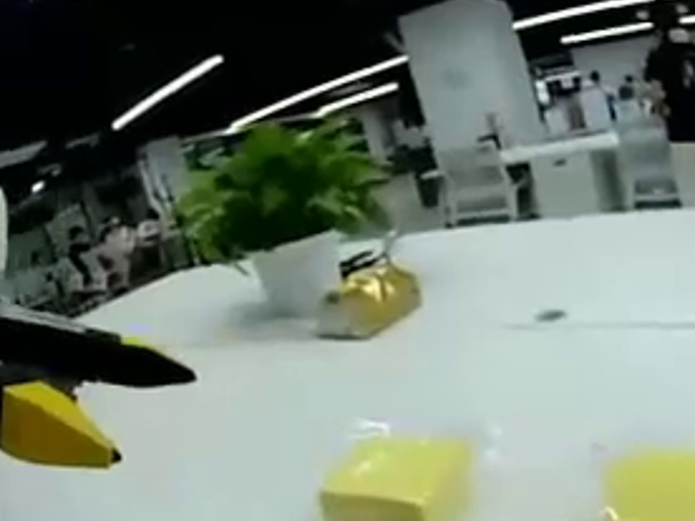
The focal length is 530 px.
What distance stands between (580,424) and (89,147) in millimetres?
5754

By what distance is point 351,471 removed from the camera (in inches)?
13.35

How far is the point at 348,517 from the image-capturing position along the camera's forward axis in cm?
32.0

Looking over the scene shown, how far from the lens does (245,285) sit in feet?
4.470

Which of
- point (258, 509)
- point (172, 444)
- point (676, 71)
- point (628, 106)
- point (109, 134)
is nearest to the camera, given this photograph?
point (258, 509)

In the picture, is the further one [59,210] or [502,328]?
[59,210]

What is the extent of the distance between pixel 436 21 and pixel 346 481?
5651 mm

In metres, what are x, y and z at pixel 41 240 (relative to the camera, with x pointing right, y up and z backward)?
(-3.189, 0.308, -4.934)

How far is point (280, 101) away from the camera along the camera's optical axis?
539.1cm

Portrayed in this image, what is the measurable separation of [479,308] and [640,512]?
497 millimetres

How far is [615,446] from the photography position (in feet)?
1.111

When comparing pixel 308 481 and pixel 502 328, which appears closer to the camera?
pixel 308 481

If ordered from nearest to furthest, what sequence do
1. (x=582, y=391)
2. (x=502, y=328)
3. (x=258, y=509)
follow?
(x=258, y=509), (x=582, y=391), (x=502, y=328)

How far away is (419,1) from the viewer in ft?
16.949

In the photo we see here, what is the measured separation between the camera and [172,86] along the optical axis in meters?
5.078

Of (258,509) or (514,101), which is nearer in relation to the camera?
(258,509)

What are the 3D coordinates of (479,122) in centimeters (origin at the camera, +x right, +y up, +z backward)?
(135.9, 146.4, -529.5)

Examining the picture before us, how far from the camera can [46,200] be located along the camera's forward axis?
4986 millimetres

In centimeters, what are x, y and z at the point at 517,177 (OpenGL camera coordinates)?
(111.4, 57.0, -337.0)

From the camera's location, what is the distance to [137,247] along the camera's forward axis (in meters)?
4.862

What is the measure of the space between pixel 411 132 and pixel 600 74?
2234mm

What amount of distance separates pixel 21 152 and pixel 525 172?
4.846 m

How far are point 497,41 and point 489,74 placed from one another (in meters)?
0.392
